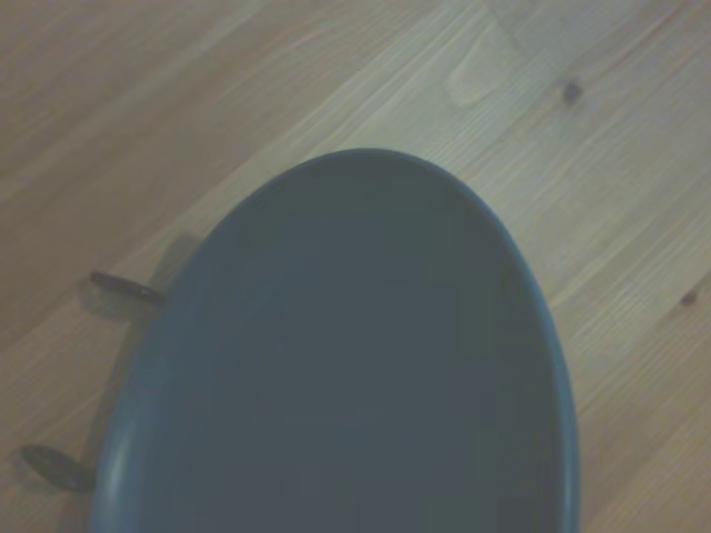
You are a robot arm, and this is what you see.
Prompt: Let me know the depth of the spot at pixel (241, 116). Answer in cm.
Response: That's 29.4 cm.

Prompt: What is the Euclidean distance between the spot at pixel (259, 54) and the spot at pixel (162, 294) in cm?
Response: The distance is about 11.2 cm.

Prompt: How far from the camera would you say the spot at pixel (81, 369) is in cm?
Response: Roughly 27.5 cm.

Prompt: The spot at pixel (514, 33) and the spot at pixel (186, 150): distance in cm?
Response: approx 16.3 cm

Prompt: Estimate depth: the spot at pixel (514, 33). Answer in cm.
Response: Close to 32.4 cm.

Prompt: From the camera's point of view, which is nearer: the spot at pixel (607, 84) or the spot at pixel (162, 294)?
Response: The spot at pixel (162, 294) is closer to the camera.

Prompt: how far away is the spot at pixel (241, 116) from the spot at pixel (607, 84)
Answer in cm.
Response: 17.7 cm or so.

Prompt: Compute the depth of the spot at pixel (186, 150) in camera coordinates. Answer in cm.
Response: Around 28.8 cm.

